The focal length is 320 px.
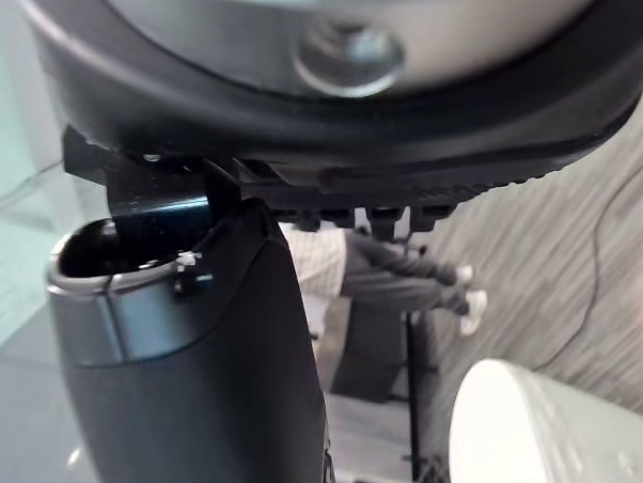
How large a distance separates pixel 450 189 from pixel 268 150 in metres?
0.05

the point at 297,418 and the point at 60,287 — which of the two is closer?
the point at 60,287

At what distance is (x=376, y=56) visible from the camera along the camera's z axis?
4.7 cm

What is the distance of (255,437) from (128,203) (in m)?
0.05

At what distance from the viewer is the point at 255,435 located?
6.5 cm

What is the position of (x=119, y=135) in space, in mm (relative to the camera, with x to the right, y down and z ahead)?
(-36, -19, 59)

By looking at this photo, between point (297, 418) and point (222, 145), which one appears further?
point (297, 418)

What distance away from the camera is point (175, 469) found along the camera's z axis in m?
0.06

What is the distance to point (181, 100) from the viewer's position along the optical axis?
51 mm

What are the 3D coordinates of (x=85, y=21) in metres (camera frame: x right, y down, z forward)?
(-0.034, -0.031, 0.047)

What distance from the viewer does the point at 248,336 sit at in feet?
0.20

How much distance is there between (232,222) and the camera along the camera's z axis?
63mm

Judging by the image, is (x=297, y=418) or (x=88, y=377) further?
(x=297, y=418)

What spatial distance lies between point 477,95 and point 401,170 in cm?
2.0

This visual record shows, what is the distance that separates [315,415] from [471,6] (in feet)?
0.31

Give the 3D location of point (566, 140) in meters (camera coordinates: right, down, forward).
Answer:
(0.046, -0.019, 0.060)

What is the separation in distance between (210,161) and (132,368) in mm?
39

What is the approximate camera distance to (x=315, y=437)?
87 millimetres

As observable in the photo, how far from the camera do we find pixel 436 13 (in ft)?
0.14

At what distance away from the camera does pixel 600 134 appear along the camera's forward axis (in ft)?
0.20

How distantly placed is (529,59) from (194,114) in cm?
5.2
